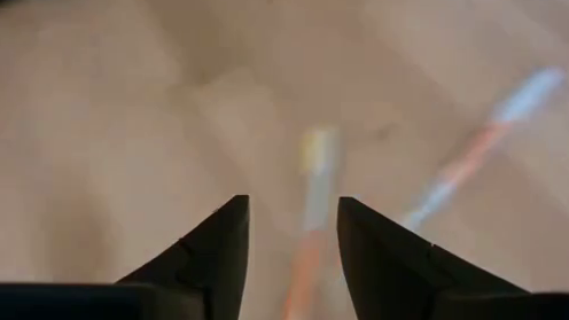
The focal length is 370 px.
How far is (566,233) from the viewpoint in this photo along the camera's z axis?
21.6 centimetres

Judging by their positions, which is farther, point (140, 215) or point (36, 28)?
point (36, 28)

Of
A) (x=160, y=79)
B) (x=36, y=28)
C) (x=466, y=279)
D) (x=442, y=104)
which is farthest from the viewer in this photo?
(x=36, y=28)

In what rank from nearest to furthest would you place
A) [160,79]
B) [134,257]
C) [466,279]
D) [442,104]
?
1. [466,279]
2. [134,257]
3. [442,104]
4. [160,79]

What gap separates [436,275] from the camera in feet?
0.212

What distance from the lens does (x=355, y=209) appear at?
0.098 meters

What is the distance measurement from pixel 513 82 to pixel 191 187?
22.7cm

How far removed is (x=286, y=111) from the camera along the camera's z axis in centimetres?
26.2

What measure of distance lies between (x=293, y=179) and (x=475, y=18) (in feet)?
0.603

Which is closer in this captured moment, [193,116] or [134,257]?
[134,257]

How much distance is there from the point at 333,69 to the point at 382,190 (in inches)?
3.82

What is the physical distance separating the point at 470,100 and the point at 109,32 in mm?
290

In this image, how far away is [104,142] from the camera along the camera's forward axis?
0.868 feet

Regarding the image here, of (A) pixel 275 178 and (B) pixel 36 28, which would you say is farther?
(B) pixel 36 28

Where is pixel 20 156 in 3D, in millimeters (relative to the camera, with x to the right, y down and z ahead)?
(-201, -2, 266)

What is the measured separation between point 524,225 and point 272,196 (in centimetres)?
14.5

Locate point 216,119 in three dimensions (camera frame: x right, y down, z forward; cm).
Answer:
(-5.0, -2.9, 26.4)

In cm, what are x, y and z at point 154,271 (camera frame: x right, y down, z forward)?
(-2.2, 1.9, 6.2)

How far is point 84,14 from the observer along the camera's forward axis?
1.056 ft

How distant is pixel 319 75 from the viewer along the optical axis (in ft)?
0.893

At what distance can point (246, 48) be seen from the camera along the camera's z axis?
0.288 m

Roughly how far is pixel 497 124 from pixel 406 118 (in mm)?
55

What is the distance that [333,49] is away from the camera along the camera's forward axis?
0.920 ft
